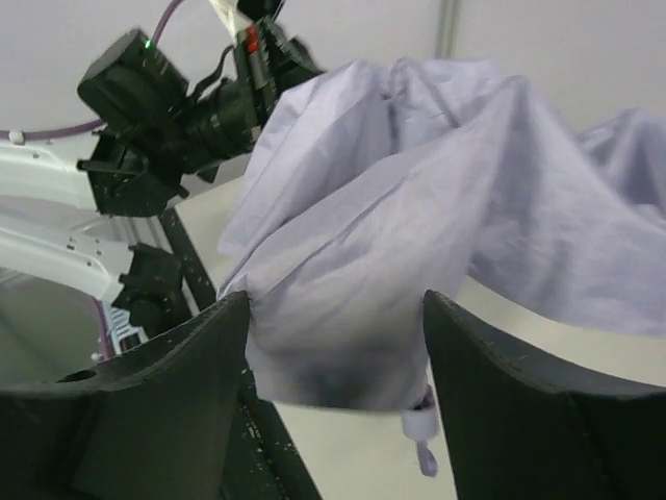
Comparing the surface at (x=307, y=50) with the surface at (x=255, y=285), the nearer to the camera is the surface at (x=255, y=285).
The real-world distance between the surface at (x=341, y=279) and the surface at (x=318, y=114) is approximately 11 cm.
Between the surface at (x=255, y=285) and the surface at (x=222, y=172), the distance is 74 cm.
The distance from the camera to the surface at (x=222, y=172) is 83 cm.
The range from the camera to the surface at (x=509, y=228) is 23 cm.
